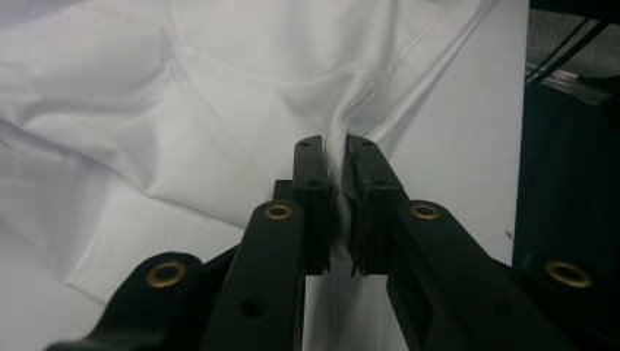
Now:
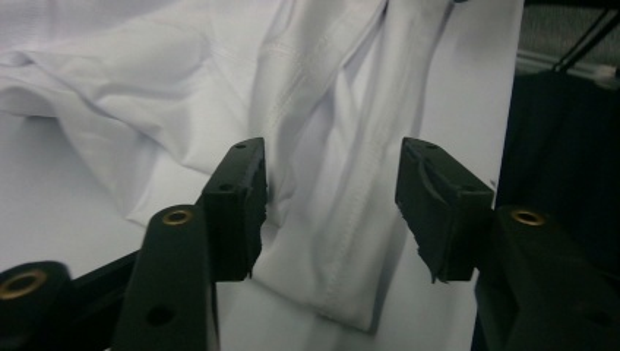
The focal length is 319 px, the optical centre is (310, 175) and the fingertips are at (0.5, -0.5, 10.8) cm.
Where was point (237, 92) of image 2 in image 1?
[208, 101]
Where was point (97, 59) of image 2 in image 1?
[21, 66]
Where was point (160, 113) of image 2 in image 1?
[112, 133]
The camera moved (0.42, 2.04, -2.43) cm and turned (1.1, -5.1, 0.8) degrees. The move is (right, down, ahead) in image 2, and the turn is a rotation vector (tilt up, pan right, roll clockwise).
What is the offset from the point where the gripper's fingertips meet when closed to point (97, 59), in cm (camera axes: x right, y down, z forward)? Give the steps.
Match in image 1: (21, 66)
Lens distortion: small
Corrected for the turn = (21, 66) rotated by (-1.1, 5.1, -0.8) degrees = (69, 84)
Shift in x = 69 - 97 = -28 px
Pixels from centre = 69 - 310 = -241 px
Depth = (focal length * move right - pixels from centre * move ahead) / shift = (319 * 0.42 - (-241) * (-2.43)) / (-28) = (133.98 - 585.63) / (-28) = -451.65 / (-28) = 16.1 cm
Right of the camera ≈ -10.9 cm
Down from the camera ≈ -6.0 cm
Offset = (right, down, depth) - fingertips = (-10.9, -6.0, 16.1) - (0.5, -0.5, 10.8) = (-11.4, -5.5, 5.3) cm
If I closed now, would that point be between the fingertips? no
